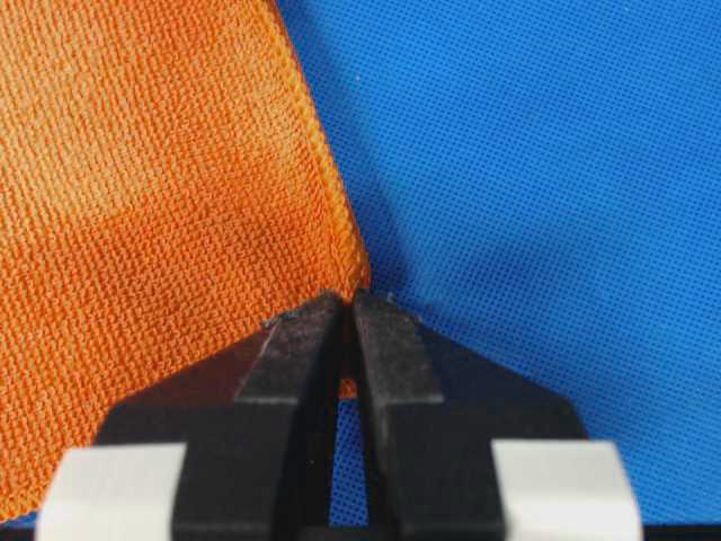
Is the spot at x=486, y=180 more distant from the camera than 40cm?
no
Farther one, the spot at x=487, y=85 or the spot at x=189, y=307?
Of the spot at x=487, y=85 and the spot at x=189, y=307, the one sitting further away is the spot at x=487, y=85.
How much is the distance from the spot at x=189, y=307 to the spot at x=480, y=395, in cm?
The estimated distance from the spot at x=480, y=395 to the spot at x=189, y=307 is 7.9cm.
